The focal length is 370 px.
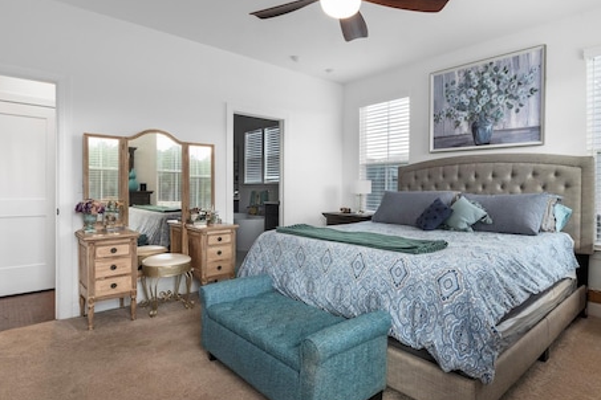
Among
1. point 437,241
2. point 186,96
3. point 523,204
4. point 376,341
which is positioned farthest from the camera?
point 186,96

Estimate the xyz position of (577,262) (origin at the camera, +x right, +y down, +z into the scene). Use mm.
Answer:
(2512, 573, 3013)

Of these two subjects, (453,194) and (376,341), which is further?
(453,194)

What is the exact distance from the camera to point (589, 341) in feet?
8.57

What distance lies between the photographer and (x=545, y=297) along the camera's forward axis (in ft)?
7.68

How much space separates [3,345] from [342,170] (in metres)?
4.23

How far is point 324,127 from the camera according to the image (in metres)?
5.54

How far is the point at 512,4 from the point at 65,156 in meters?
4.28

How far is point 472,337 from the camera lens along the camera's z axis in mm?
1622

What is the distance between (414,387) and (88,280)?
112 inches

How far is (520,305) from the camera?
2.05 m

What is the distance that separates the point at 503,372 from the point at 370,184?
3344 mm

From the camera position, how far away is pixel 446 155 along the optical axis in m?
4.28

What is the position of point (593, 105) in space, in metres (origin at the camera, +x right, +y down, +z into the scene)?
(2.76, -0.89, 3.07)

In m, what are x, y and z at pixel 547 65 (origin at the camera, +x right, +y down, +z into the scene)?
(2.48, -1.35, 3.32)

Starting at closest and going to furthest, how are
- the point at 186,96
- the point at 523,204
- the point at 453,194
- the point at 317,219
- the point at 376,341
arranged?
the point at 376,341
the point at 523,204
the point at 453,194
the point at 186,96
the point at 317,219

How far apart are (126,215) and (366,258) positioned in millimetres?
2731

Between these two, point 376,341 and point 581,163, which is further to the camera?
point 581,163

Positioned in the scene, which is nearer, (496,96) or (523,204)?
(523,204)

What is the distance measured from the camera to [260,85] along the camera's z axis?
484 cm

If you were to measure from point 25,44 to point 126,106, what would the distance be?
87cm

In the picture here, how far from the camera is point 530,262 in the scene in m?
2.24

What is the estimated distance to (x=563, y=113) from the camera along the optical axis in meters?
3.25
